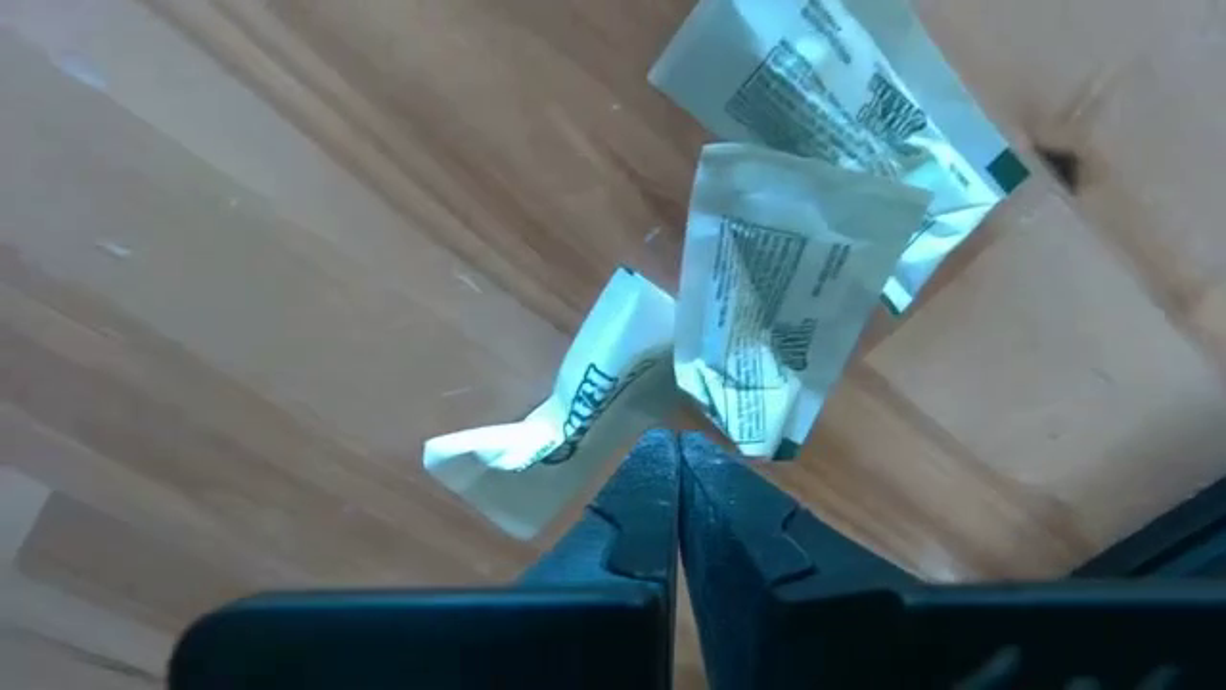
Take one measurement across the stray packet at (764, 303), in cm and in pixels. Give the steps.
True size: about 3.1 cm
Edge pixels: (680, 280), (860, 329)
Apparent size = sqrt((860 - 680)^2 + (329 - 280)^2) = 187 px
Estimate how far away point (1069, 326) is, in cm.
12.4
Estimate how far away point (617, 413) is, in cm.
11.1
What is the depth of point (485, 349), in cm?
12.3
